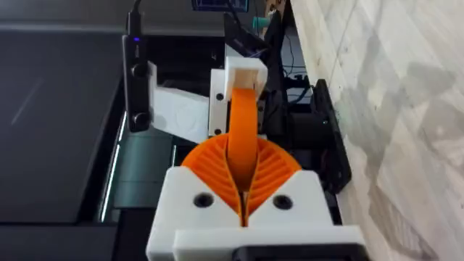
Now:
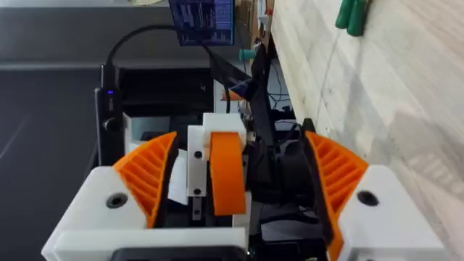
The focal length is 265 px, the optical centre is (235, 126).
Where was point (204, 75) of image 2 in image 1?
[216, 44]
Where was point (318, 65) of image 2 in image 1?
[336, 24]
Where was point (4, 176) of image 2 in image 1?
[22, 134]
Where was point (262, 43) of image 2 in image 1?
[278, 10]
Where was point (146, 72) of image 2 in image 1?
[157, 37]
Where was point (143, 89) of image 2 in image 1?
[153, 55]
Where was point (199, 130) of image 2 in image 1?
[221, 73]
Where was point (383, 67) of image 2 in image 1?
[403, 20]
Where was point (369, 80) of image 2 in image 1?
[387, 34]
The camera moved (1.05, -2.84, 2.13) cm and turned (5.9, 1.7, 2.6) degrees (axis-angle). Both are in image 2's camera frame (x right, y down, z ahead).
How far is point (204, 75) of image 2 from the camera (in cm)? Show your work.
Match in image 1: (216, 44)
Lens distortion: small
Without the rotation = (216, 44) rotated by (-5.9, -1.7, -2.6) degrees = (206, 74)
Parallax in x = 206 - 204 = 2 px, too small to triangulate
Estimated depth ≈ 372.6 cm
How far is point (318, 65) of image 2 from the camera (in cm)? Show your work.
Match in image 1: (336, 24)
Lens distortion: small
Without the rotation = (336, 24) rotated by (-5.9, -1.7, -2.6) degrees = (320, 51)
Parallax in y = 51 - 65 = -14 px
Pixels from centre = 51 - 126 = -75 px
Depth = (focal length × move down - pixels from centre × move ahead) / parallax = (265 × (-2.84) - (-75) × 2.13) / (-14) = (-752.6 - (-159.75)) / (-14) = -592.85 / (-14) = 42.3 cm
